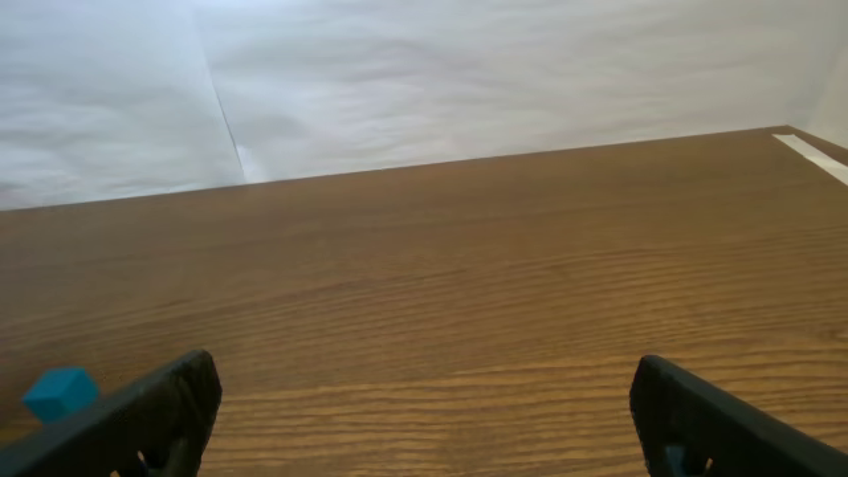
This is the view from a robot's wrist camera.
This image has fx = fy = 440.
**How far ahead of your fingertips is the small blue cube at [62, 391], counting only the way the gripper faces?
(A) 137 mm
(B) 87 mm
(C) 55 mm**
A

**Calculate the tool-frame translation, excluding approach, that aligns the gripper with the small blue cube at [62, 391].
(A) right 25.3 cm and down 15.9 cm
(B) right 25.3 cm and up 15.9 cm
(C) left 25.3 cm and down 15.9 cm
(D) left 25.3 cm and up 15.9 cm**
C

